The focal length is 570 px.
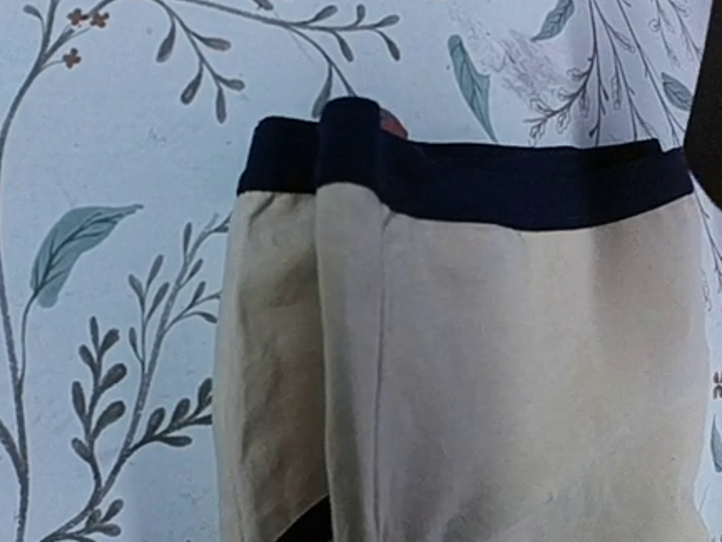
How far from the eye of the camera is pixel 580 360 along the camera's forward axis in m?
0.153

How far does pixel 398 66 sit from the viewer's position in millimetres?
140

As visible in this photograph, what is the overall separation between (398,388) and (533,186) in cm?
6.8

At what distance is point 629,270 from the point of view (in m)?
0.161

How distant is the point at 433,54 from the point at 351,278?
7.0 cm

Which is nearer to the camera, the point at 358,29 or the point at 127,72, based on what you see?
the point at 127,72

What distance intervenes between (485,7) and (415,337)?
0.328 feet

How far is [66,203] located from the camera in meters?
0.105

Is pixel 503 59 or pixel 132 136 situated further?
pixel 503 59

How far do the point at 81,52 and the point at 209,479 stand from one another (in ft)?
0.317

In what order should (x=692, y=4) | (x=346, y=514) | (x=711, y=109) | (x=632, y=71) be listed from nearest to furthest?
(x=711, y=109) → (x=346, y=514) → (x=632, y=71) → (x=692, y=4)

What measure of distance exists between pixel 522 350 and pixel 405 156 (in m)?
0.058

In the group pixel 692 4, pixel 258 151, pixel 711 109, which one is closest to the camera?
pixel 711 109

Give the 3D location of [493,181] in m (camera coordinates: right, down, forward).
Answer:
(0.035, -0.024, 0.145)

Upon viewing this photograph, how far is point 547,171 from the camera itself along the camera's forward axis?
154 mm

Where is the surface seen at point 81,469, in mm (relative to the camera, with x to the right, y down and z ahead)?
(-58, 40, 103)

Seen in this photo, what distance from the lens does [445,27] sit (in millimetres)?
148

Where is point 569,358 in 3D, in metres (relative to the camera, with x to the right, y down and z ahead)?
(0.058, 0.024, 0.151)

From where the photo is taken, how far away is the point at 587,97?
0.171 metres

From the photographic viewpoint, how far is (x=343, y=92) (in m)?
0.133

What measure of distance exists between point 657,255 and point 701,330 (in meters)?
0.043

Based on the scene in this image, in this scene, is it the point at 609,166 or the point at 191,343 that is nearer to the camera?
the point at 191,343

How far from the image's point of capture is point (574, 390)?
0.496 ft
